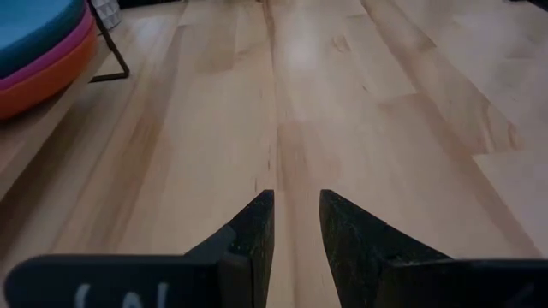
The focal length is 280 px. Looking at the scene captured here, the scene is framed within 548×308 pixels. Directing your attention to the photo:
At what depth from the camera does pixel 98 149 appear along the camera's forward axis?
0.253m

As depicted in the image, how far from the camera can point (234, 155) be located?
0.231m

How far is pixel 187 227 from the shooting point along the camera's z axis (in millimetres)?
189

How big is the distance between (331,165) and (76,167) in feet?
0.715

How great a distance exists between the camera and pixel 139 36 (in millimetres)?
420

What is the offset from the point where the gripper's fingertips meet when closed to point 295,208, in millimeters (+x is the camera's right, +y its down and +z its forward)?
(4, 17, 81)

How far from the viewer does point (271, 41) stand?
36.3cm

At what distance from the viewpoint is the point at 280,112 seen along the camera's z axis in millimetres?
263

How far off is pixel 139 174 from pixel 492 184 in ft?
0.865

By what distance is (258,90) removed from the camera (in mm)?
290

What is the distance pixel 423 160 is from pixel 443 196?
33mm

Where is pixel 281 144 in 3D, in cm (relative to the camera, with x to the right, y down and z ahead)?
(0.5, -1.0, 23.4)

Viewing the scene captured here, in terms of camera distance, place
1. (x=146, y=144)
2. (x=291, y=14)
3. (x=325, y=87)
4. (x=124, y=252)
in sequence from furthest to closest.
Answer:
(x=291, y=14)
(x=325, y=87)
(x=146, y=144)
(x=124, y=252)

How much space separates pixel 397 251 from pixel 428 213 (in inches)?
5.51

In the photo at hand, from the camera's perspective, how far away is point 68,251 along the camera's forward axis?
18.4 cm

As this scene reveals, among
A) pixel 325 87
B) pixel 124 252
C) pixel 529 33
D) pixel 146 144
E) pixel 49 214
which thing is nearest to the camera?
pixel 124 252

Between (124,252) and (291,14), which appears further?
(291,14)

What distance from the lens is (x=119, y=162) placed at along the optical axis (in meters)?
0.239

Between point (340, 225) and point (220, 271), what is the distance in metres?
0.051

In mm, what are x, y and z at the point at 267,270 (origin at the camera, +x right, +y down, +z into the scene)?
(-3, 35, 84)

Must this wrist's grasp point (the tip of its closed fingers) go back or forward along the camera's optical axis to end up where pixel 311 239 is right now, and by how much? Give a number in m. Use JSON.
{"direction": "forward", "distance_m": 0.065}

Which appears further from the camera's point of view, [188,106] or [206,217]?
[188,106]

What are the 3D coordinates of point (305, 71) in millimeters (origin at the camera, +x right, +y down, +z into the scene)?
(32, -94, 306)

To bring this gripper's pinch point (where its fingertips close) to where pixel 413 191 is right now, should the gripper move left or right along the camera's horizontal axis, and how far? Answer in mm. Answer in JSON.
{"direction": "right", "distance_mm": 85}

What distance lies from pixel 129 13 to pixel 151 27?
10.4 cm

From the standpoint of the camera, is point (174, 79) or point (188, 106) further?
point (174, 79)

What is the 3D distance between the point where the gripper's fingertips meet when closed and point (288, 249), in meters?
0.073
